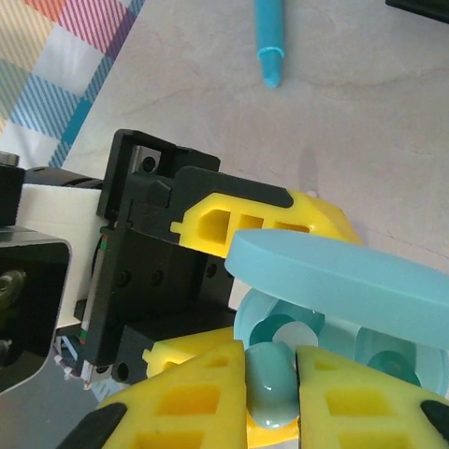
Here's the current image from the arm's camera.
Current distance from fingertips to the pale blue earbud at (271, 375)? 1.8 cm
